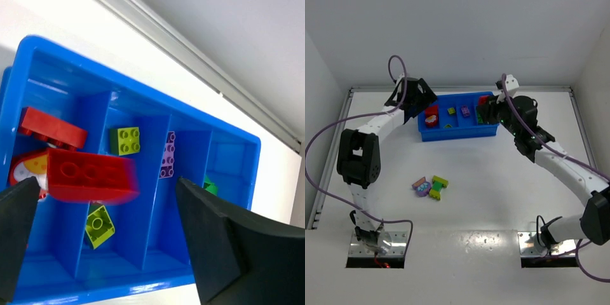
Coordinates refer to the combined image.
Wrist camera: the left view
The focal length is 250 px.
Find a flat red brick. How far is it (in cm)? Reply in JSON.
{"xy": [53, 130], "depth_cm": 23.1}
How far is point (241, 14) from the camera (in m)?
0.341
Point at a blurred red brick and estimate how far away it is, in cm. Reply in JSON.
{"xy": [92, 177], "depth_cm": 16.9}
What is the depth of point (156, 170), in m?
0.283
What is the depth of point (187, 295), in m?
0.415
